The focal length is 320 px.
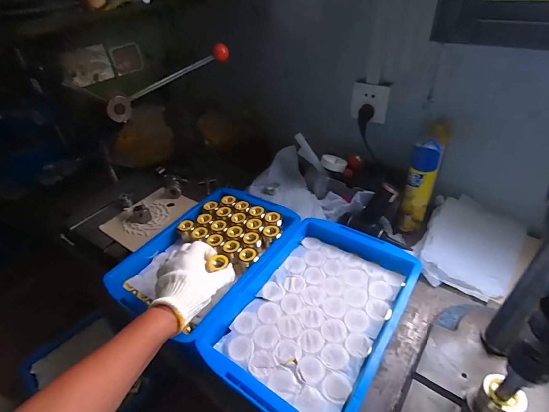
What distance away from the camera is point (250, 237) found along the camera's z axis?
65.1cm

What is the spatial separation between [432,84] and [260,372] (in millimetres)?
627

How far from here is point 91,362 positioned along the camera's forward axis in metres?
0.355

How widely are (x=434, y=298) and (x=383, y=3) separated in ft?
1.891

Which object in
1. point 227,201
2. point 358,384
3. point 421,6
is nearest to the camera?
point 358,384

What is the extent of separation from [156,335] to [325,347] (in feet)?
0.829

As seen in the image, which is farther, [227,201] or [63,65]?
[227,201]

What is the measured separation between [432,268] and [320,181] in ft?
1.055

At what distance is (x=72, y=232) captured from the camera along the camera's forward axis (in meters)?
0.771

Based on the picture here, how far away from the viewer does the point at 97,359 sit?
358 mm

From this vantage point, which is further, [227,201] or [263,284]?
[227,201]

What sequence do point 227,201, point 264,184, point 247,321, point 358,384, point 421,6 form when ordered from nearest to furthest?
1. point 358,384
2. point 247,321
3. point 421,6
4. point 227,201
5. point 264,184

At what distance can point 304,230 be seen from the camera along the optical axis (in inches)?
26.38

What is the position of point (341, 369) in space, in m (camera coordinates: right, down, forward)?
(0.098, 0.238, 0.466)

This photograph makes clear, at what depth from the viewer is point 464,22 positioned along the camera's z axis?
578 millimetres

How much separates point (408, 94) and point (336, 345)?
0.530 meters

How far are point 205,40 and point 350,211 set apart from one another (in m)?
0.570

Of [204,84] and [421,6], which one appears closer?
[421,6]

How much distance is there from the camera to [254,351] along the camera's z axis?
1.620 feet

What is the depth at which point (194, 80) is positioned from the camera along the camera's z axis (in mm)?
874

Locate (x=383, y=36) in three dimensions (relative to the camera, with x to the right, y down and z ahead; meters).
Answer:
(0.224, -0.347, 0.657)

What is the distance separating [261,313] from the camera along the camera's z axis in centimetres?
54.4

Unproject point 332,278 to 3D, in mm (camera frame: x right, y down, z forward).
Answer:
(108, 135, 596)
